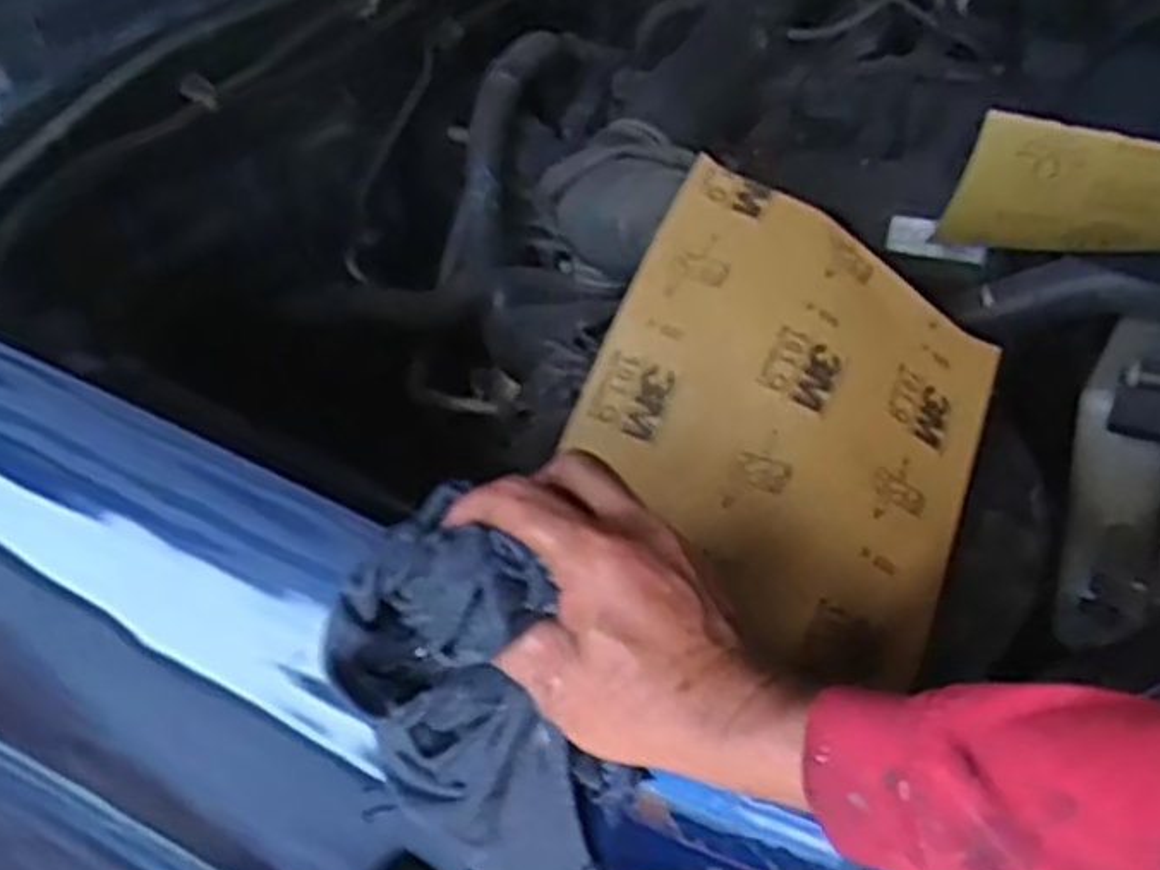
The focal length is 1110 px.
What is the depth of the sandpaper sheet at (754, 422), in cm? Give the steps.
Opposite edges: (599, 346), (960, 525)
Physical span ≈ 22.7 cm
Span in the image = √((960 - 599)² + (525 - 346)²) = 403 px
Depth = focal length · physical span / span in the image = 1110 · 22.7 / 403 = 62.5 cm
